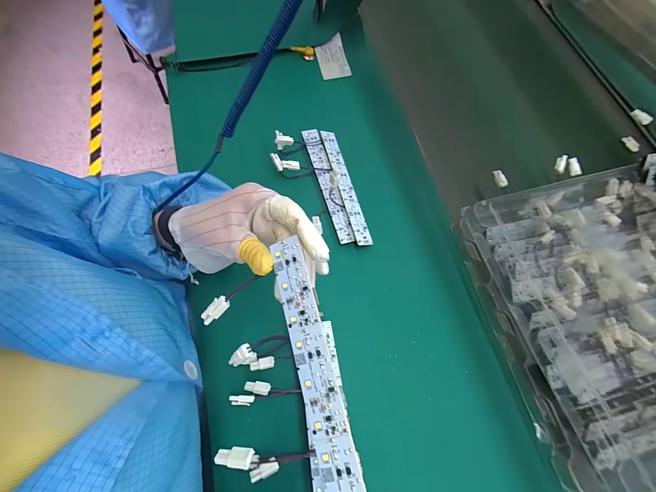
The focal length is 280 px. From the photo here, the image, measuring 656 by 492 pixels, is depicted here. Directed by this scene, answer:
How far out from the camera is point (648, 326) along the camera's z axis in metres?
0.332

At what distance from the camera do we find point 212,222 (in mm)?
222

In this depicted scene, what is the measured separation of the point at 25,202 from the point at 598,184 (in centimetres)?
67.1

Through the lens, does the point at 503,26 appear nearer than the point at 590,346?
No

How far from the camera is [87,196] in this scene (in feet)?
1.027

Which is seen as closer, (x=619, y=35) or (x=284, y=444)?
(x=284, y=444)

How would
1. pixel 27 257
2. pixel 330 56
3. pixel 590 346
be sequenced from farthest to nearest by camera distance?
pixel 330 56 → pixel 590 346 → pixel 27 257

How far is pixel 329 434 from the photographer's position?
16.6cm

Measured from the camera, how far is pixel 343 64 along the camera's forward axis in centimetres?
50.9

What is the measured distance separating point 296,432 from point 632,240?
47.4 centimetres

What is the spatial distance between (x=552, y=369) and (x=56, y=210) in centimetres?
51.5

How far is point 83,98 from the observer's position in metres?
1.419

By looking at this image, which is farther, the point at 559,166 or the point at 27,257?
the point at 559,166

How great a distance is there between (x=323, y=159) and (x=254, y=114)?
0.200 metres

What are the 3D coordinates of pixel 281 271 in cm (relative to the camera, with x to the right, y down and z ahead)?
(-3.3, 1.8, 20.0)

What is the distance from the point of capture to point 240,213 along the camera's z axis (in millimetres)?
220

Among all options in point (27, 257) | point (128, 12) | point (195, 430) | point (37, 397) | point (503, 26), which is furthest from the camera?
point (128, 12)

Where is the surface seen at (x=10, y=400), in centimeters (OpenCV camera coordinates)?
(-18.3, 8.9, 16.2)

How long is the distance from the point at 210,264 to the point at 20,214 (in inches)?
6.04

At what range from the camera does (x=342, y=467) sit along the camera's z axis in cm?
16.0

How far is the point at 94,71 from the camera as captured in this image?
1.494 meters

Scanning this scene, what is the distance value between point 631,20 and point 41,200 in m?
0.984

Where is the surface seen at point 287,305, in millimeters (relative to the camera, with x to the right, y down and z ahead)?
(-27, 41, 192)
